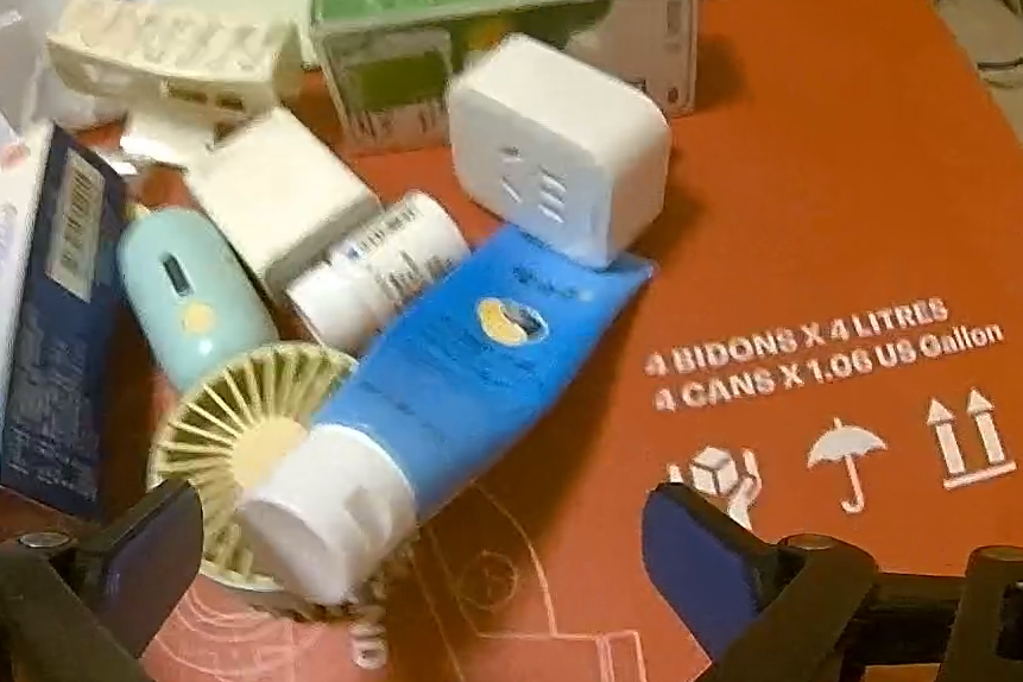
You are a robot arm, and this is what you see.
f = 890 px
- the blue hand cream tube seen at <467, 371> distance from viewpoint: 20.9cm
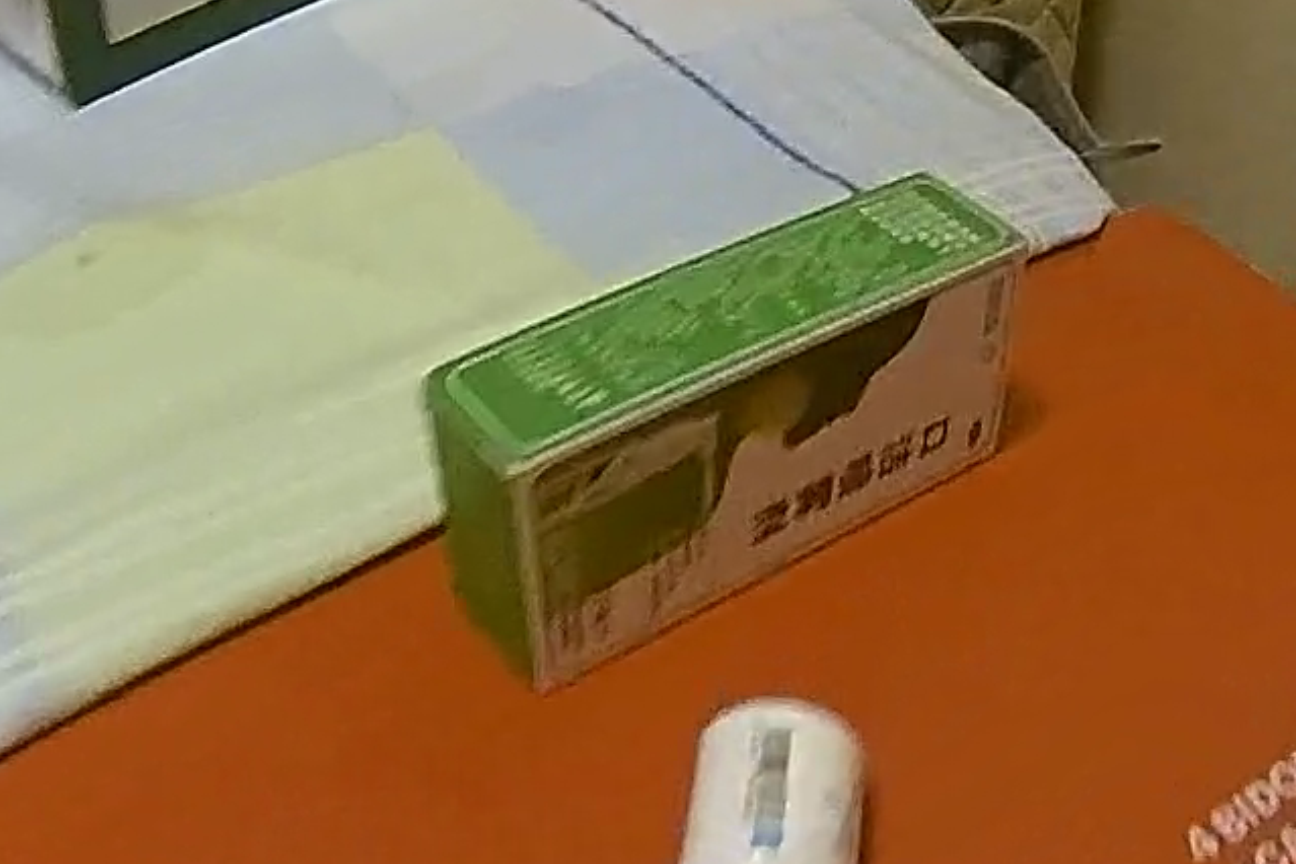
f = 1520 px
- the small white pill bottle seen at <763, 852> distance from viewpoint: 22.4cm
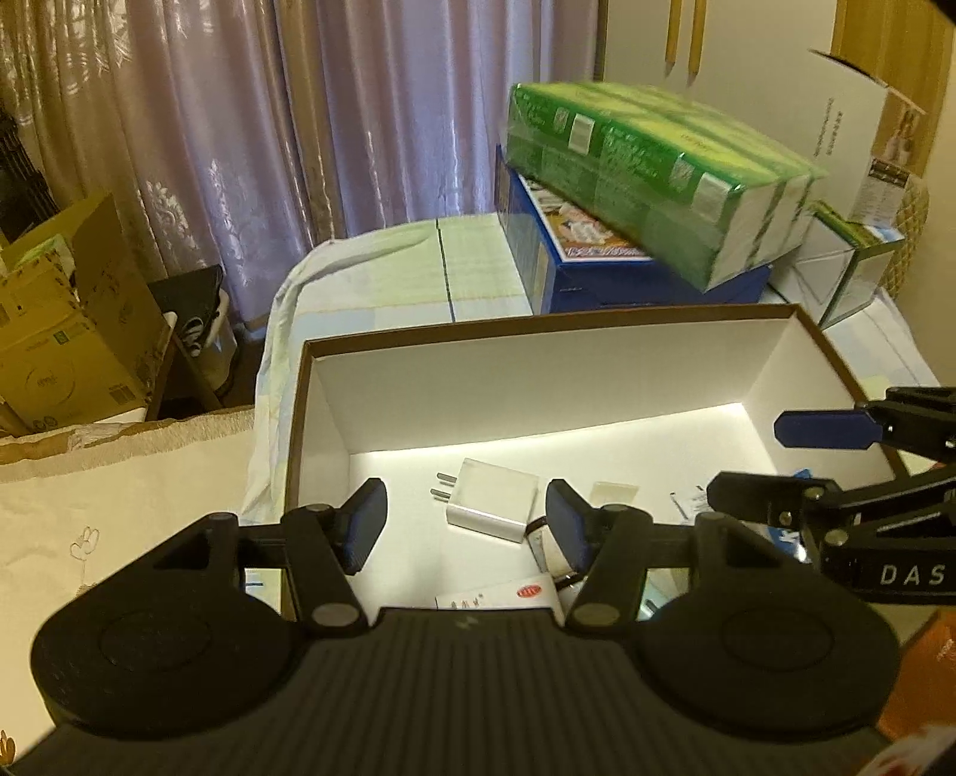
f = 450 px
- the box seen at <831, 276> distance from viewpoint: 36.7cm
